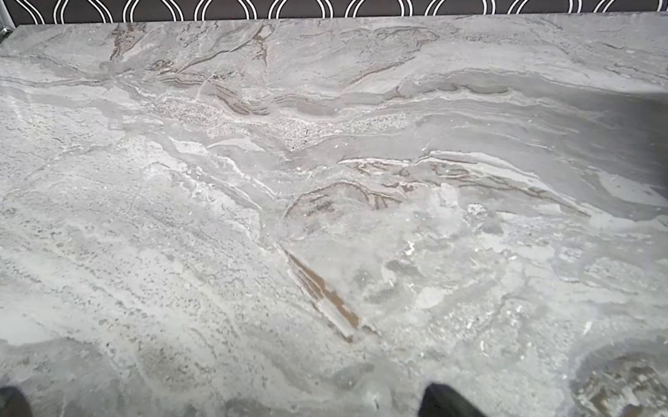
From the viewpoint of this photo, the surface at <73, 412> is 149 millimeters away.
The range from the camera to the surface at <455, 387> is 186 millimeters.
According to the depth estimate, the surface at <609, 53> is 388 millimeters from the camera.
